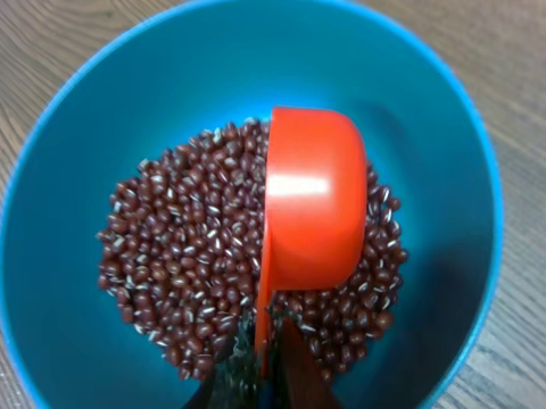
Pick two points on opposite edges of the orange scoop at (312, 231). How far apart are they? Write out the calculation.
Actual size ≈ 2.9 cm
Endpoints: (264, 228), (362, 235)
Apparent size = sqrt((362 - 264)^2 + (235 - 228)^2) = 98 px
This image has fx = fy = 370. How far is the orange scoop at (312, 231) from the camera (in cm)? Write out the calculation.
Distance from the camera = focal length * actual size / apparent size = 370 * 2.9 / 98 = 10.9 cm
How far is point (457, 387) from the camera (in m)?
0.177
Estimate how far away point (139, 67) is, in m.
0.158
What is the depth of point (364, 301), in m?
0.145
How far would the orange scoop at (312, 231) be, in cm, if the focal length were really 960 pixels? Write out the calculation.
Distance from the camera = focal length * actual size / apparent size = 960 * 2.9 / 98 = 28.4 cm
